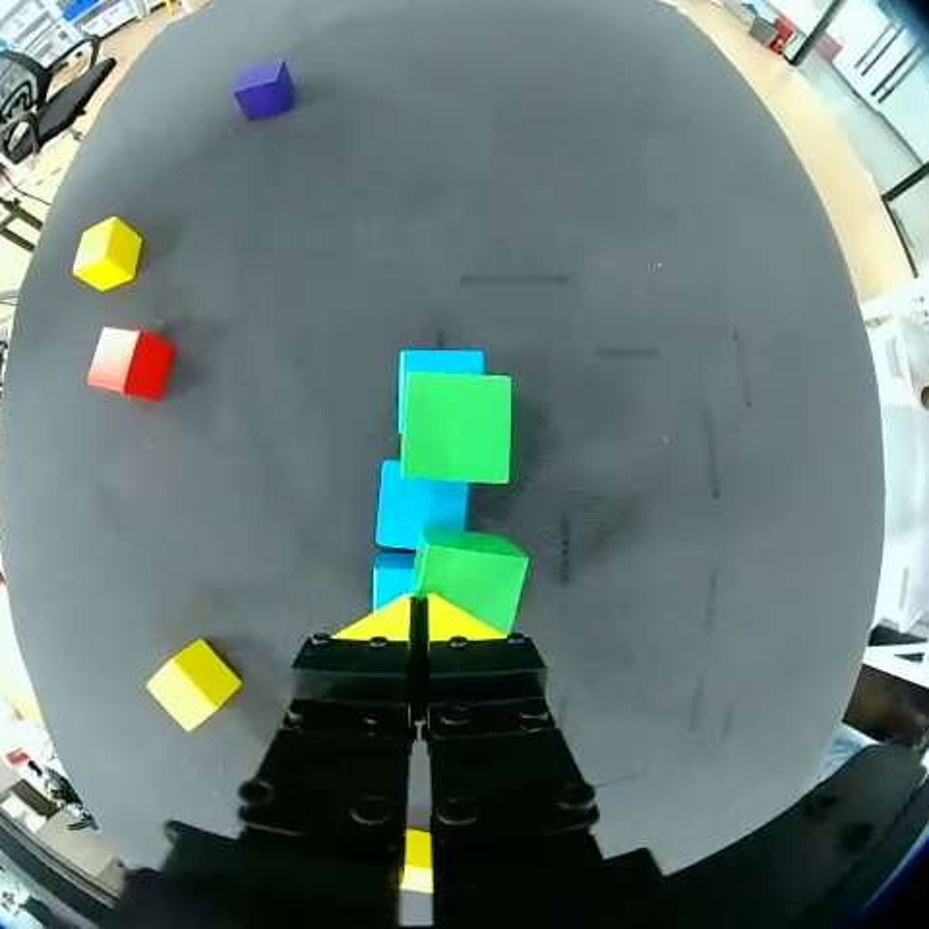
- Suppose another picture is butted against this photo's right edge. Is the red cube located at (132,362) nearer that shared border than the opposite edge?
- No
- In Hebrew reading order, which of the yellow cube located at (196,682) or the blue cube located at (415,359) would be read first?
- The blue cube
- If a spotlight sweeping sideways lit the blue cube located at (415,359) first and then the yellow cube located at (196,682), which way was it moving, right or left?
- Left
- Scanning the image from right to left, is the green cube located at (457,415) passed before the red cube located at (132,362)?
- Yes
